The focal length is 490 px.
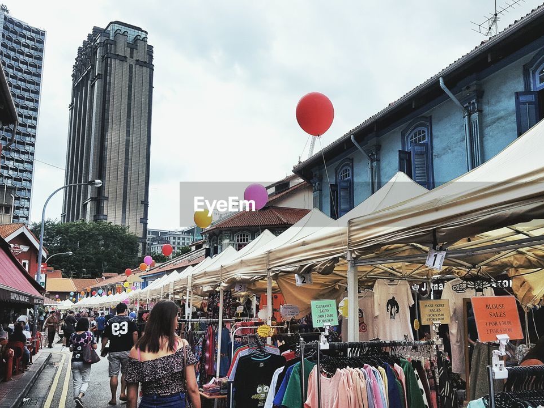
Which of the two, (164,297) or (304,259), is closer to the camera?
(304,259)

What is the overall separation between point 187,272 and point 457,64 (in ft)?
35.5

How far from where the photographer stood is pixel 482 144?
16.0m

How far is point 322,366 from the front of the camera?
4557 mm

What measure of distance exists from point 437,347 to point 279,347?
6.65 feet

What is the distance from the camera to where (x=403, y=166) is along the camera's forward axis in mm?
19506

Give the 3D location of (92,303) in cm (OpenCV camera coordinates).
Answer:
(-1246, 692, 3481)

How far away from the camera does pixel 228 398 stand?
6256 millimetres

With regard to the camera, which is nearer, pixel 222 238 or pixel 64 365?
pixel 64 365

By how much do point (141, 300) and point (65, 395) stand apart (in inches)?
347

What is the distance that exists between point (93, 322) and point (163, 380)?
28.5m

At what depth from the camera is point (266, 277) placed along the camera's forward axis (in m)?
8.10

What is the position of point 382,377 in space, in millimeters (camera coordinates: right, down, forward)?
(996, 1560, 4406)

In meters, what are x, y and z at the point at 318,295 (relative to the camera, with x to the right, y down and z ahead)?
(0.84, 1.65, 8.88)

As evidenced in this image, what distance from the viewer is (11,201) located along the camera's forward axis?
912 inches

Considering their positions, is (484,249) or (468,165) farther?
(468,165)

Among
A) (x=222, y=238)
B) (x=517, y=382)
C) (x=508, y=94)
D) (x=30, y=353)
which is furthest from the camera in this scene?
(x=222, y=238)

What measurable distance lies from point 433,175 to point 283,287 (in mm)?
11755

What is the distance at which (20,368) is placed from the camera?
53.9 ft

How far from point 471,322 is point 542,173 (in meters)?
4.41

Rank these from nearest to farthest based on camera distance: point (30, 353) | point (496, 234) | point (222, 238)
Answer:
point (496, 234)
point (30, 353)
point (222, 238)

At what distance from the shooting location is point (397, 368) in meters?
4.52

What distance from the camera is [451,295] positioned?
6.84m
